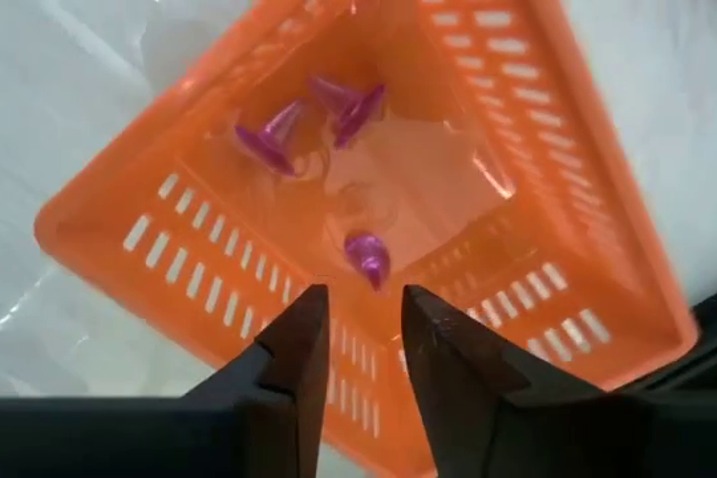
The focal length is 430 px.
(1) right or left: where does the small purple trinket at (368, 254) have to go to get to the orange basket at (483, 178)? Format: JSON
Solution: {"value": "right"}
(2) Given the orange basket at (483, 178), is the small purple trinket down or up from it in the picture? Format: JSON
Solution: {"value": "down"}
